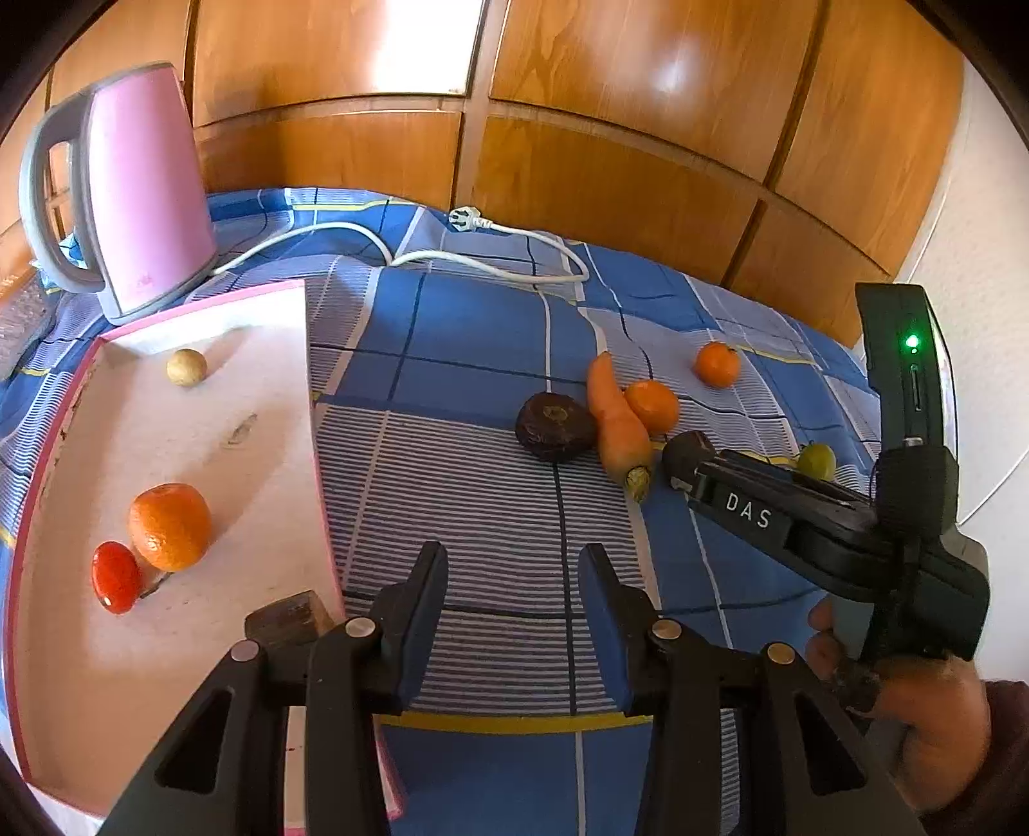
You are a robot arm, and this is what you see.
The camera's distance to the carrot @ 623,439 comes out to twenty centimetres.
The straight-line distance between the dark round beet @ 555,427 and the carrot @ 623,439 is four centimetres.
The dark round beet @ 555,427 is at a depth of twenty centimetres.
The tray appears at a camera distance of seventeen centimetres.
